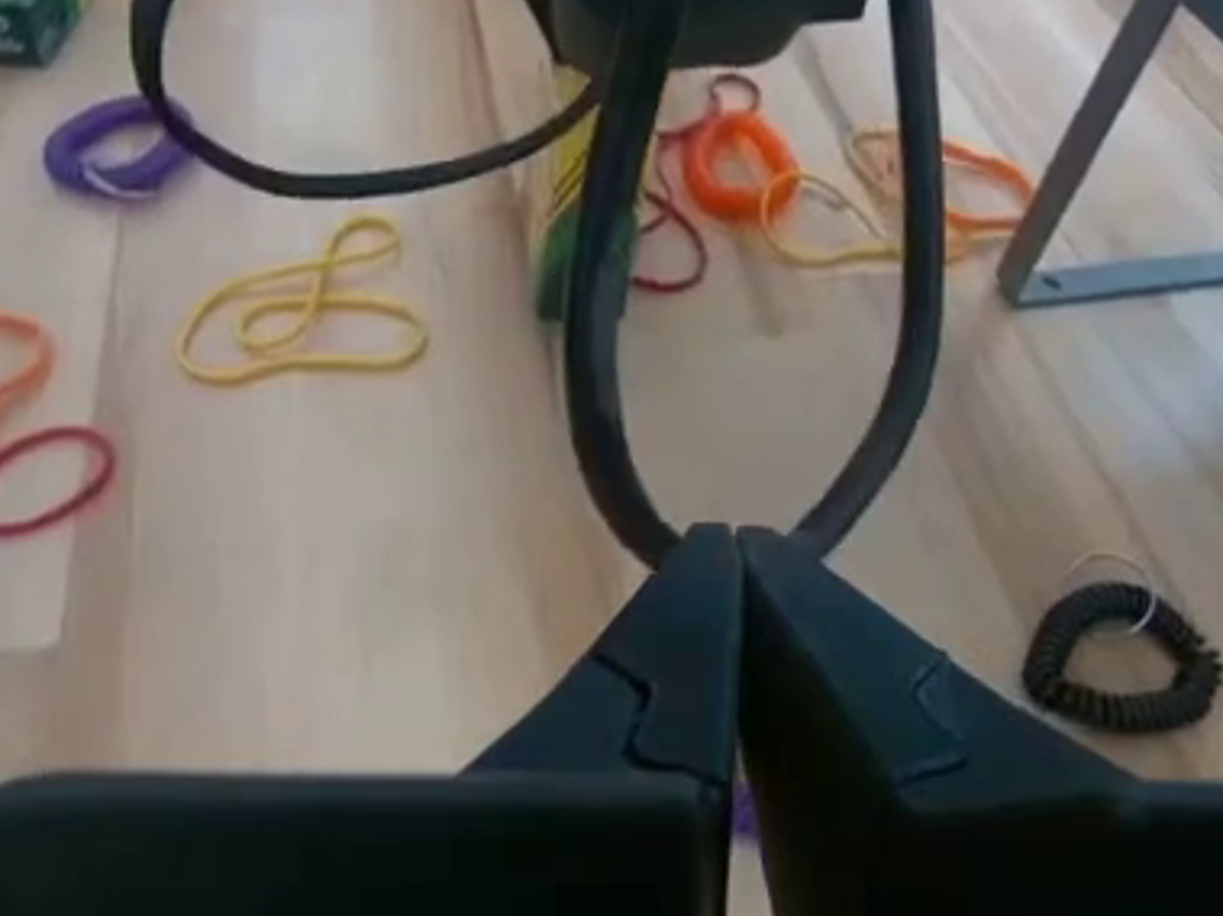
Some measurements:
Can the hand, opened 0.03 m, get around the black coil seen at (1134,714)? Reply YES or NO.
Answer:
NO
